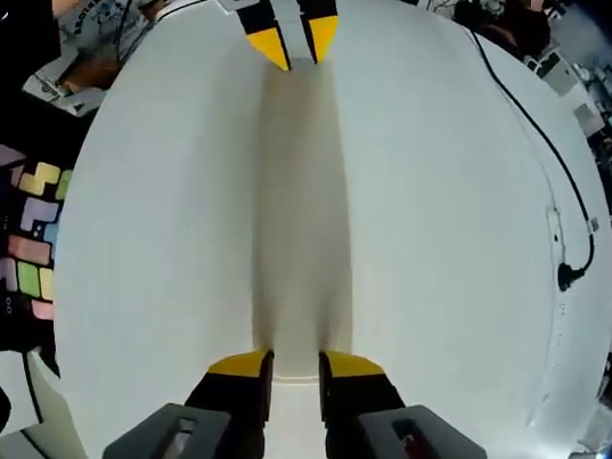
- Roughly how far is point (141, 401) from point (202, 244) in the actual scene?
- 14.4 cm
- Tell me how far into the scene point (236, 177) sits, measured from the camera.
- 16.8 cm
- If I drew a straight line from point (429, 287) to point (236, 177), how long would it be?
- 16.3 cm
- depth from camera for point (193, 189)
- 16.4 cm
- Depth estimate for point (141, 401), please.
- 12.0 cm
- Using depth, how far is point (267, 366) from point (383, 122)?
- 20.1 cm
- What depth would a depth sensor at the camera report for point (267, 366)?
- 8.5 cm
